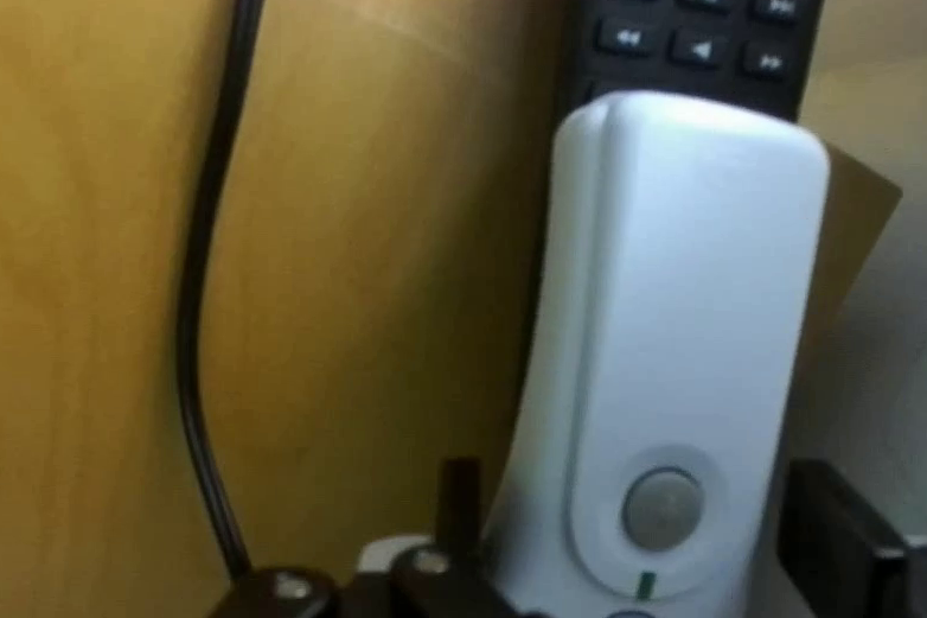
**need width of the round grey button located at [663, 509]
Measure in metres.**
0.016 metres.

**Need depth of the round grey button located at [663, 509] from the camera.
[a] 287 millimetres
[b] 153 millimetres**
b

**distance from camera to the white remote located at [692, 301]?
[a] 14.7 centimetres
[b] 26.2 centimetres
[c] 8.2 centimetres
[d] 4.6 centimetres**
a

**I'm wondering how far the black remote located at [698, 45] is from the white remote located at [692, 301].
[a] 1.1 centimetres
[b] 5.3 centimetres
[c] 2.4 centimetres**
b

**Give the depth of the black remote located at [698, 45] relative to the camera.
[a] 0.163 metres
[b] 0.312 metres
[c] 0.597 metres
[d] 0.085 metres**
a

